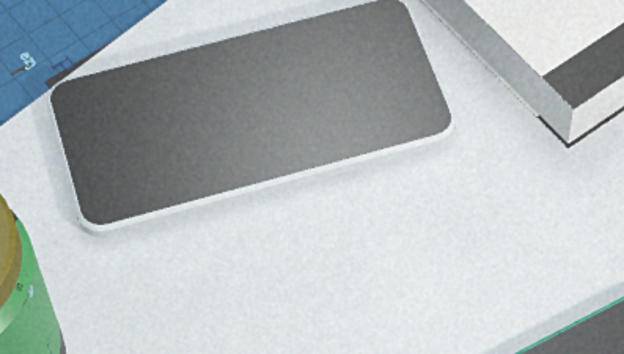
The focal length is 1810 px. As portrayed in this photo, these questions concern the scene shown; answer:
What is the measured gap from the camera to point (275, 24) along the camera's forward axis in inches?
31.02

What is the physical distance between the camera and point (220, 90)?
760 mm

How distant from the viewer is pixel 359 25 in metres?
0.775

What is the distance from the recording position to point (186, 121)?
75.2cm

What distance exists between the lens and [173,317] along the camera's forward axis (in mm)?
713
